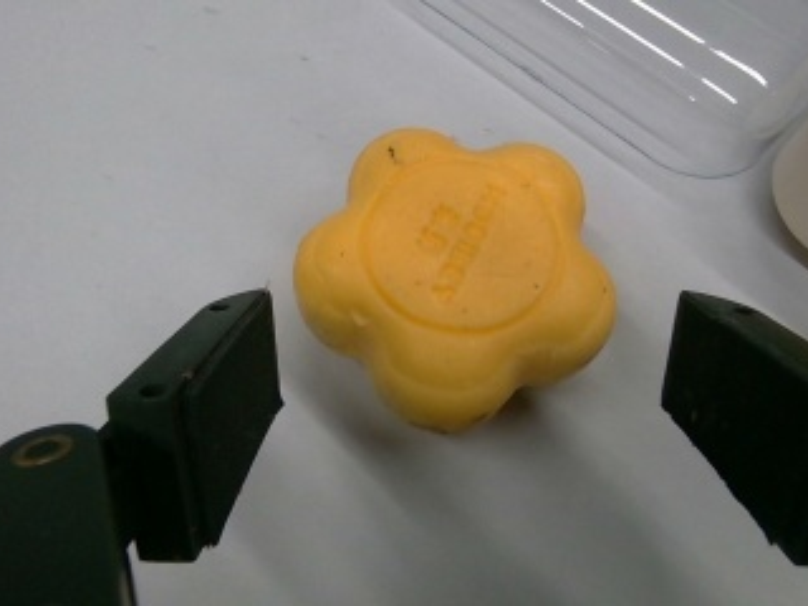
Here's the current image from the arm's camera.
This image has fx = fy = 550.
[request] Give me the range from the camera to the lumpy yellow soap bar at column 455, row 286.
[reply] The lumpy yellow soap bar at column 455, row 286 sits about 10.2 centimetres away.
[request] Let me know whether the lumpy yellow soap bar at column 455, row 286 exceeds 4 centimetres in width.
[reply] yes
